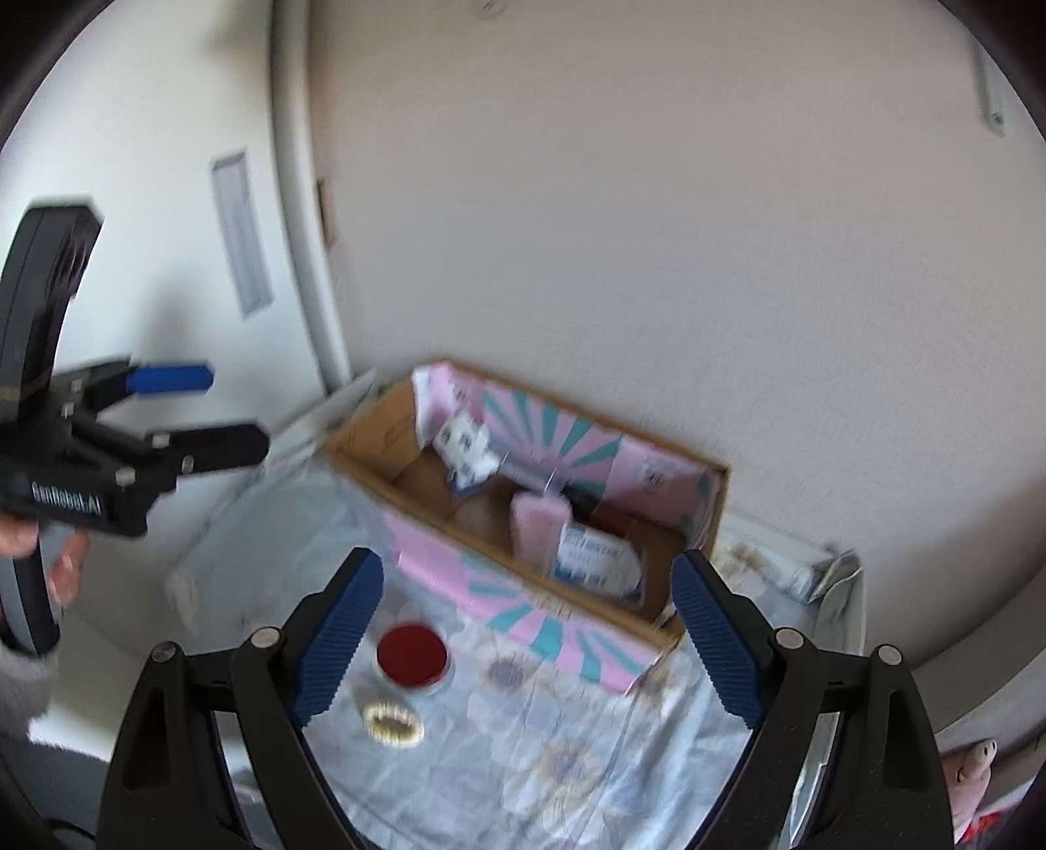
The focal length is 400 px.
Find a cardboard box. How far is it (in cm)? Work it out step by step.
Pixel: (659, 482)
Edge pixels: (473, 614), (562, 400)
Apparent size = √((562 - 473)² + (614 - 400)²) = 232 px
Physical size ≈ 20.7 cm
Depth = focal length × physical size / apparent size = 400 × 20.7 / 232 = 35.7 cm
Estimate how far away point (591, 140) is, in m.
0.23
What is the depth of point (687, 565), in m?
0.10
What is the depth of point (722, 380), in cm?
28.8
